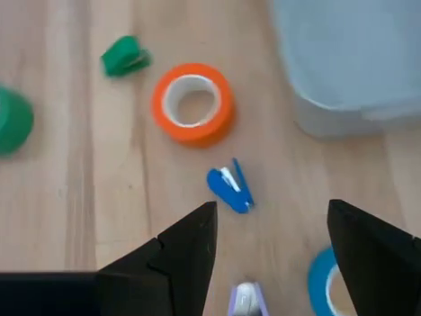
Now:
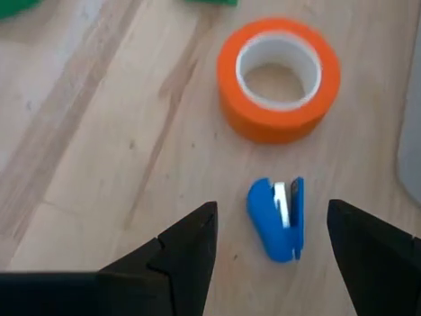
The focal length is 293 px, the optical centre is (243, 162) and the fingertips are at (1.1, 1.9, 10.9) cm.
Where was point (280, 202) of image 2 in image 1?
[228, 178]
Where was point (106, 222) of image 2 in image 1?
[137, 238]
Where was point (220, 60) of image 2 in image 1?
[154, 112]
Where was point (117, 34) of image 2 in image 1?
[88, 122]
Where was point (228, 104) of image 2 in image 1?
[171, 136]
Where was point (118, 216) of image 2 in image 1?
[142, 231]
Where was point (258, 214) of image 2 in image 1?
[218, 190]
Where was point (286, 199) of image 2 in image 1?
[232, 175]
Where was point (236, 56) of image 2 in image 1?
[161, 105]
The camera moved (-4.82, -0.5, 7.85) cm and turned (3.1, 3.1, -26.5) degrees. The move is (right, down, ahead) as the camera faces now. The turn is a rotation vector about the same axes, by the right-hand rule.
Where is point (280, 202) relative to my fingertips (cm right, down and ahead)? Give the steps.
Same point in image 1: (228, 178)
Lens distortion: small
Without the rotation = (228, 178) rotated by (-3.1, -3.1, 26.5) degrees = (203, 181)
Parallax in x = 203 - 280 = -77 px
Pixels from centre = 203 - 243 = -40 px
Depth = (focal length * move right - pixels from centre * move ahead) / parallax = (293 * (-4.82) - (-40) * 7.85) / (-77) = (-1412.26 - (-314)) / (-77) = -1098.26 / (-77) = 14.3 cm
Right of the camera = (x - centre x) * depth / focal length = (280 - 243) * 14.3 / 293 = 1.8 cm
Down from the camera = (y - centre y) * depth / focal length = (202 - 162) * 14.3 / 293 = 2.0 cm
Offset = (right, down, depth) - fingertips = (1.8, 2.0, 14.3) - (1.1, 1.9, 10.9) = (0.7, 0.1, 3.4) cm
Would the fingertips close on that exact spot? no
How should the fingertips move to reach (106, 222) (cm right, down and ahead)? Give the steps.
Same point in image 1: (137, 238)
Lens distortion: small
Without the rotation = (137, 238) rotated by (-3.1, -3.1, 26.5) degrees = (90, 195)
Parallax in y = 195 - 222 = -27 px
Pixels from centre = 195 - 162 = 33 px
Depth = (focal length * move down - pixels from centre * move ahead) / parallax = (293 * (-0.5) - 33 * 7.85) / (-27) = (-146.5 - 259.05) / (-27) = -405.55 / (-27) = 15.0 cm
Right of the camera = (x - centre x) * depth / focal length = (106 - 243) * 15.0 / 293 = -7.0 cm
Down from the camera = (y - centre y) * depth / focal length = (222 - 162) * 15.0 / 293 = 3.1 cm
Offset = (right, down, depth) - fingertips = (-7.0, 3.1, 15.0) - (1.1, 1.9, 10.9) = (-8.1, 1.2, 4.1) cm
Would the fingertips close on that exact spot? no
